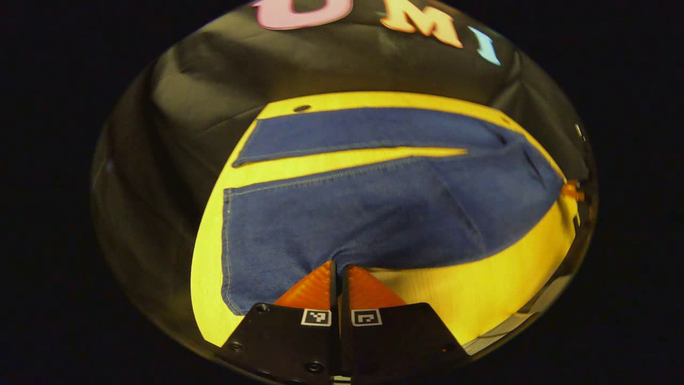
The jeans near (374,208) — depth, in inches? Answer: 7.2
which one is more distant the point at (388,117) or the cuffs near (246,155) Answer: point at (388,117)
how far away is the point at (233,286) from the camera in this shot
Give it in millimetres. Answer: 123
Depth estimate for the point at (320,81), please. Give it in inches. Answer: 16.2
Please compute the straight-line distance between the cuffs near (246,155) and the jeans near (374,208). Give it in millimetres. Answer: 237
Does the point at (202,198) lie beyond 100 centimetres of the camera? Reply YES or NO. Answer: NO.
